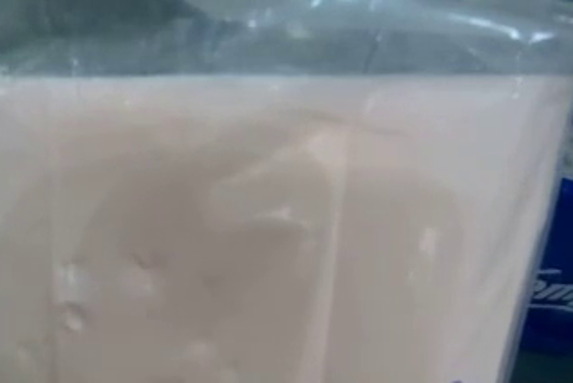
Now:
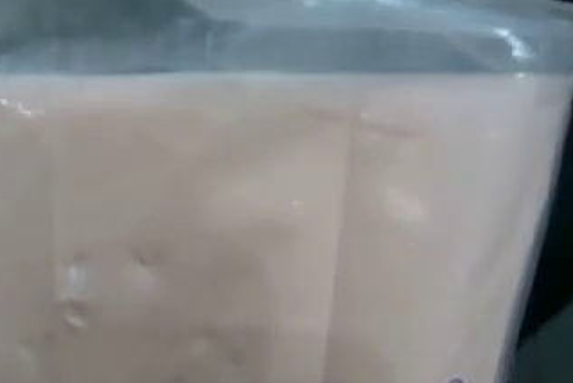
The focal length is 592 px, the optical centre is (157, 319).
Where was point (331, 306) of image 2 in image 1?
moved
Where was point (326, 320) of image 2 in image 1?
moved
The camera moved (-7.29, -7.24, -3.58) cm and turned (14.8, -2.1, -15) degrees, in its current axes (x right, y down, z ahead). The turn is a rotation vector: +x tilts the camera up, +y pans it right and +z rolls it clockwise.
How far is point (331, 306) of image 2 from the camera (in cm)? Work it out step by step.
In image 1: it moved, so can't triangulate
Estimated depth ≈ 6.2 cm
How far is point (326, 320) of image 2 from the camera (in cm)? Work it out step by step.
In image 1: it moved, so can't triangulate
Estimated depth ≈ 6.3 cm
